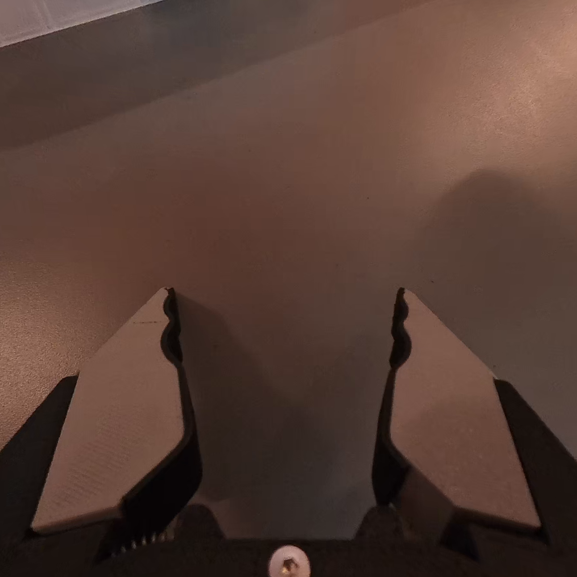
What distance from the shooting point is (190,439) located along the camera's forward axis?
7.0 cm

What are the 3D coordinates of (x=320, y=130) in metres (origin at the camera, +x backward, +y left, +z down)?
(-0.189, -0.016, -0.077)

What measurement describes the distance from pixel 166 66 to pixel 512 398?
0.673 feet

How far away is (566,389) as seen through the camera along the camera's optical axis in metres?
0.16

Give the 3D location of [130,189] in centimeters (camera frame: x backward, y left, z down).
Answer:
(-16.5, 7.1, -4.3)

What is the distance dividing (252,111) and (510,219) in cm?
14.0

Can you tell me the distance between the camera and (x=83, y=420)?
0.242 feet

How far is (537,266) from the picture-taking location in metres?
0.18

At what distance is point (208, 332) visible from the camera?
0.15 metres

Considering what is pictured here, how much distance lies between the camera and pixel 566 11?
9.50 inches

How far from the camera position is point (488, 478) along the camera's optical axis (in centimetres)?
6.3

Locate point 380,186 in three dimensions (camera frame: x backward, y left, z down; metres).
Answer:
(-0.183, -0.045, -0.049)

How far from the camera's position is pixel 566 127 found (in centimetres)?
21.1

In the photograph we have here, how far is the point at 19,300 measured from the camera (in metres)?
0.14

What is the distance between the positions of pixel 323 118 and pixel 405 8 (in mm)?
95
